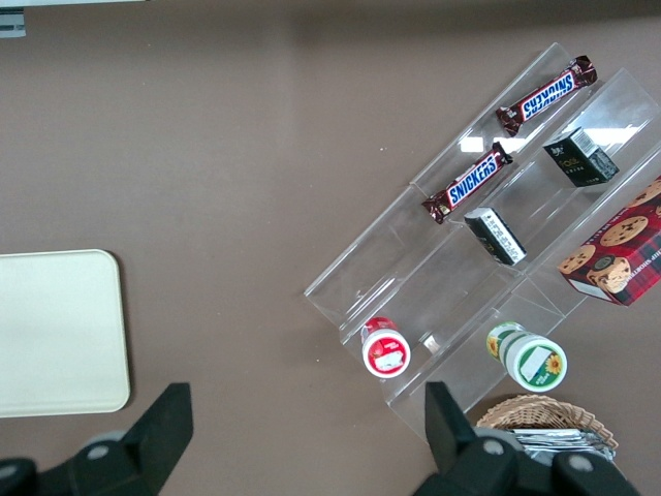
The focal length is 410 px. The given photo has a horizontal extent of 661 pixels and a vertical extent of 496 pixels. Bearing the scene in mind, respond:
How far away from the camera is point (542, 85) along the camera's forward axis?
58.2 cm

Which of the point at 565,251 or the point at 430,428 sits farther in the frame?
the point at 565,251

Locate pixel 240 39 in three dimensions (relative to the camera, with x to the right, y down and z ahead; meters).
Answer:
(-0.139, -0.296, 0.594)

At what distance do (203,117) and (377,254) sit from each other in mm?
326

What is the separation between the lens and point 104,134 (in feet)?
1.979

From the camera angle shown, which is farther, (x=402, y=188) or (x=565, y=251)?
(x=402, y=188)

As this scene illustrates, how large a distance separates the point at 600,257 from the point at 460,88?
31.9cm

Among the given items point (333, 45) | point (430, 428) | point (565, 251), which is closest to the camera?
point (430, 428)

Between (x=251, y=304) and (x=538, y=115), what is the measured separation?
497 mm

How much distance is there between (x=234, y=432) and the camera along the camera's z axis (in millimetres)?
637

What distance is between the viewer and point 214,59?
59.5cm

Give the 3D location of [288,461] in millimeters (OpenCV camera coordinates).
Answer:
(-75, 337, 642)

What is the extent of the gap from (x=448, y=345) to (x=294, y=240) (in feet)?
0.865

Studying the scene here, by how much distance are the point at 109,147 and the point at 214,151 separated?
152mm

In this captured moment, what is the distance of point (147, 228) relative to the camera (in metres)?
0.613

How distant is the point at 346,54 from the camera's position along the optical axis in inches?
23.55

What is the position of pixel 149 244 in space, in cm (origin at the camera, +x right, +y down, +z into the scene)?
(-28.0, -0.1, 61.5)

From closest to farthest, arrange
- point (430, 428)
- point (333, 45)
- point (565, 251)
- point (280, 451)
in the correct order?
point (430, 428) → point (565, 251) → point (333, 45) → point (280, 451)

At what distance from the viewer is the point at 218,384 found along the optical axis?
0.631 metres

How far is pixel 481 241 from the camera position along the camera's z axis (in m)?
0.496

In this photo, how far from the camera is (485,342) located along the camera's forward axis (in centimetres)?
51.0

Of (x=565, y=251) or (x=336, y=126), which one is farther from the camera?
(x=336, y=126)

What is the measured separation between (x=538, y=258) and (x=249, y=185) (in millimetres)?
402
